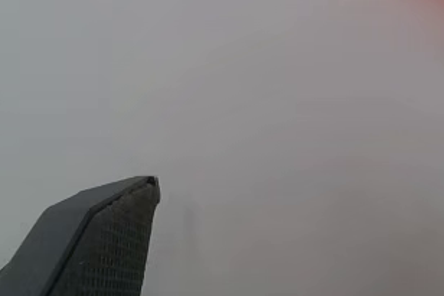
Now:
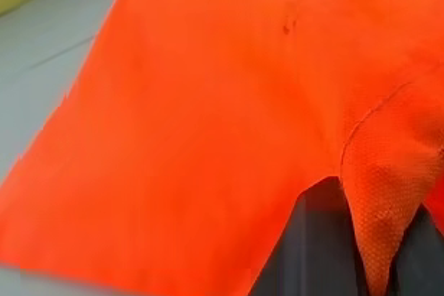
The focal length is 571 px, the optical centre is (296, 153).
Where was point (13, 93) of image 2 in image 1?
out of view
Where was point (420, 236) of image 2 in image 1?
on the gripper
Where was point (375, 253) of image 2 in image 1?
moved
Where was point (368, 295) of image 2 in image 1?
on the gripper
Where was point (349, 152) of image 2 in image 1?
moved
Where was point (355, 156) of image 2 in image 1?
moved
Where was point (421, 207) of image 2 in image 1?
on the gripper
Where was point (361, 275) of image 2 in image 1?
on the gripper
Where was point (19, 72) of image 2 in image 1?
out of view
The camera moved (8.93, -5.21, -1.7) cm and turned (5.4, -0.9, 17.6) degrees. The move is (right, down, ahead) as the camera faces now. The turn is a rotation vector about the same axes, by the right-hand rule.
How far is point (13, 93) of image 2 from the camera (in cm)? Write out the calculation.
Match in image 1: out of view, so can't triangulate
Depth by eye ~ 25.8 cm
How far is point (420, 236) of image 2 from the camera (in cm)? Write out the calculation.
Match in image 1: it moves with the camera, so can't triangulate
Depth by eye ~ 7.4 cm
